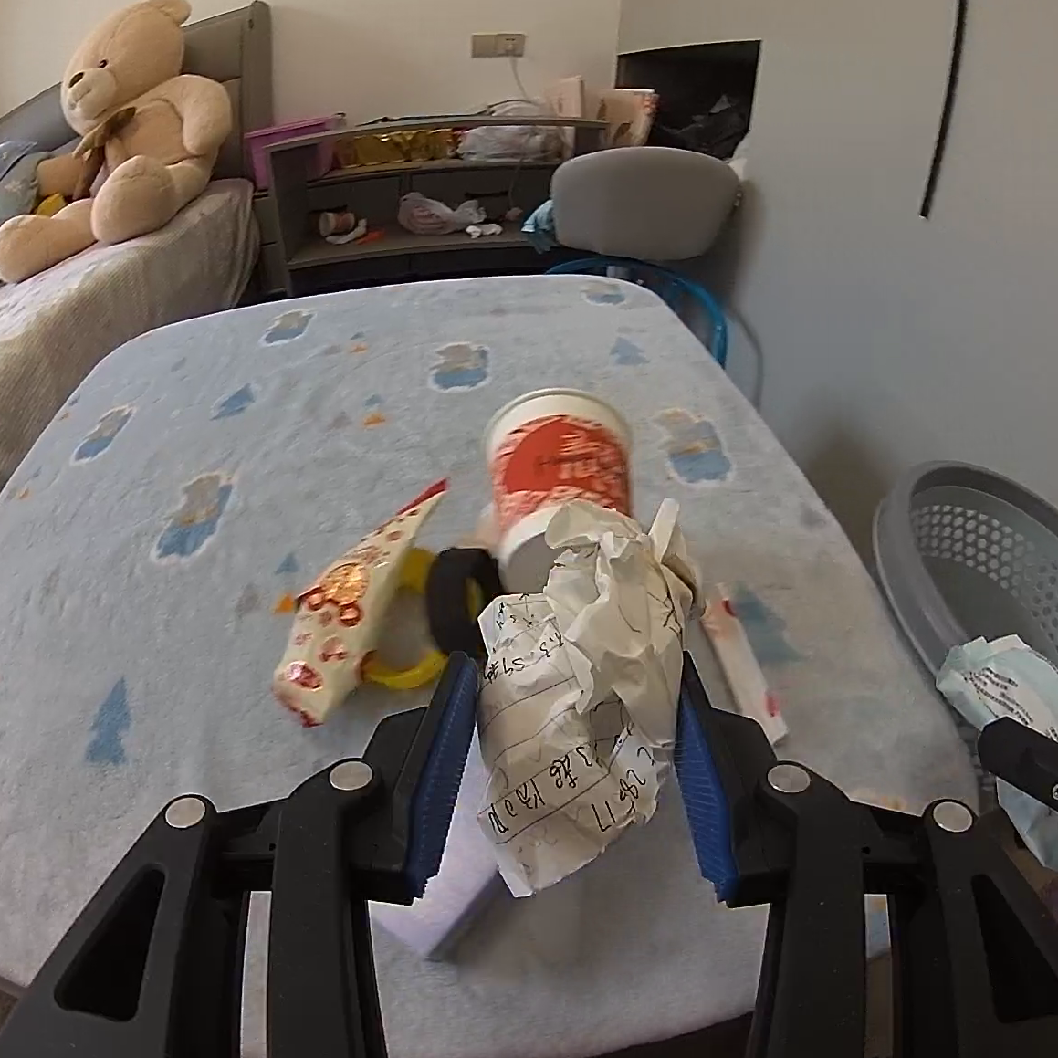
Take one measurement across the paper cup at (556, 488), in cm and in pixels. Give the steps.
True span: about 5.6 cm
Edge pixels: (493, 496), (629, 480)
Apparent span = sqrt((629 - 493)^2 + (496 - 480)^2) = 137 px
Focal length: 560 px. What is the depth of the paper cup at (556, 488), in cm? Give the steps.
Distance = focal length * true span / apparent span = 560 * 5.6 / 137 = 22.9 cm
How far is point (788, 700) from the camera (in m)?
0.247
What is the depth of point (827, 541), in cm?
32.6
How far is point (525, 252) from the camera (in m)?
1.247
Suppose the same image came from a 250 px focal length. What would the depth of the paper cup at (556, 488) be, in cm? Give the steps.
Distance = focal length * true span / apparent span = 250 * 5.6 / 137 = 10.2 cm
